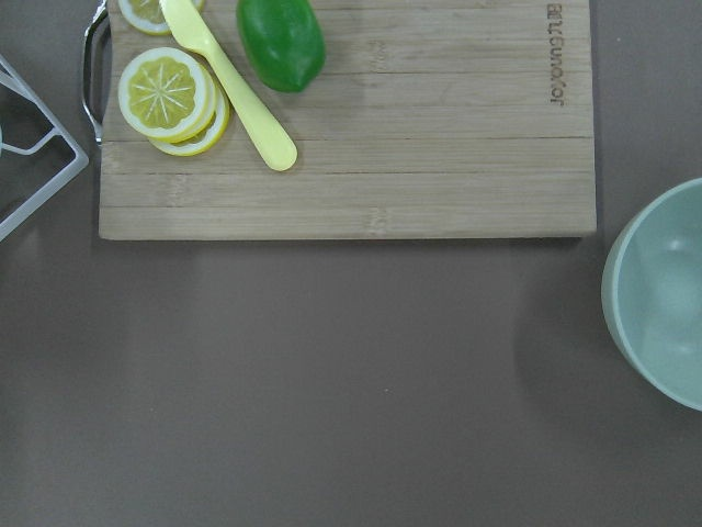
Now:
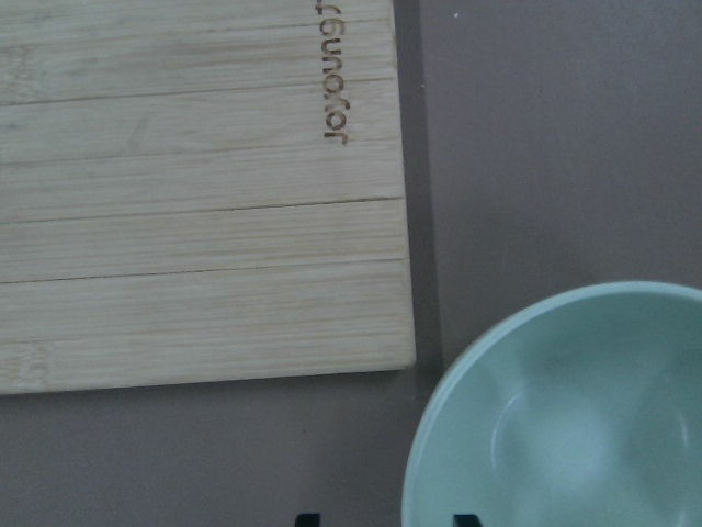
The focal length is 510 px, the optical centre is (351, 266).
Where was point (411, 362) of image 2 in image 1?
[594, 230]
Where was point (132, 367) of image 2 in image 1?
[435, 224]
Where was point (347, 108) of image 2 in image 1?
[563, 86]
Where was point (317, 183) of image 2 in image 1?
[545, 127]
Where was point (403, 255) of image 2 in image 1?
[591, 169]
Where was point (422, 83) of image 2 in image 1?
[599, 77]
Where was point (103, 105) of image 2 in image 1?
[425, 77]
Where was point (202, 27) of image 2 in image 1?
[483, 37]
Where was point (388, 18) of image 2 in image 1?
[588, 38]
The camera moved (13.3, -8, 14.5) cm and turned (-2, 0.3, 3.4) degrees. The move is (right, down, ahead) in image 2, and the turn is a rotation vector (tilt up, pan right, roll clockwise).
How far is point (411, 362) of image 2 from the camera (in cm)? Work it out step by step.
In image 1: (594, 230)
Lens distortion: small
Without the rotation = (594, 230) rotated by (2, -0.3, -3.4) degrees = (589, 198)
Disparity in x = 589 - 411 = 178 px
Pixels from centre = 589 - 351 = 238 px
Depth = (focal length * move right - pixels from centre * move ahead) / disparity = (510 * 13.3 - 238 * 14.5) / 178 = (6783 - 3451) / 178 = 3332 / 178 = 18.7 cm
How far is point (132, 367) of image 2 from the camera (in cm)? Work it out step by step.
In image 1: (435, 224)
Lens distortion: small
Without the rotation = (435, 224) rotated by (2, -0.3, -3.4) degrees = (429, 201)
Disparity in x = 429 - 132 = 297 px
Pixels from centre = 429 - 351 = 78 px
Depth = (focal length * move right - pixels from centre * move ahead) / disparity = (510 * 13.3 - 78 * 14.5) / 297 = (6783 - 1131) / 297 = 5652 / 297 = 19.0 cm
